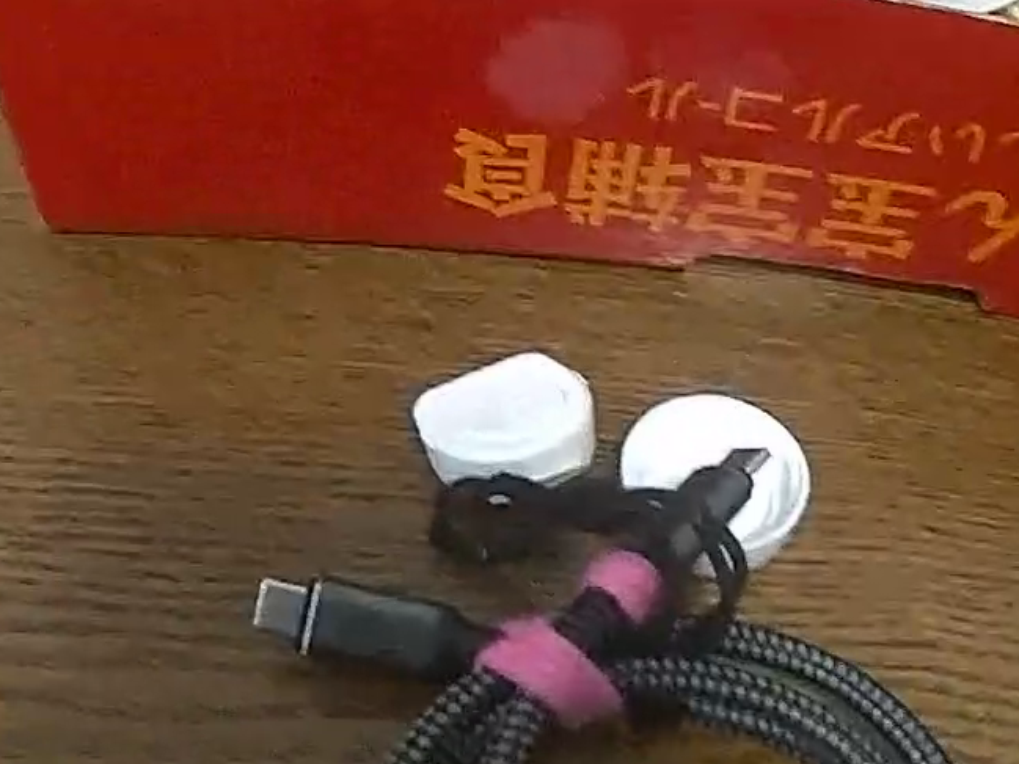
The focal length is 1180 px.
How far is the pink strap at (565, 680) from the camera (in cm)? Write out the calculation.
Physical size ≈ 1.9 cm
Edge pixels: (498, 632), (614, 716)
Apparent size = √((614 − 498)² + (716 − 632)²) = 143 px
Depth = focal length × physical size / apparent size = 1180 × 1.9 / 143 = 15.7 cm
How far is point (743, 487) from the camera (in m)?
0.174
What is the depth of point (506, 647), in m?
0.159
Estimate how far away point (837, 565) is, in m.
0.195
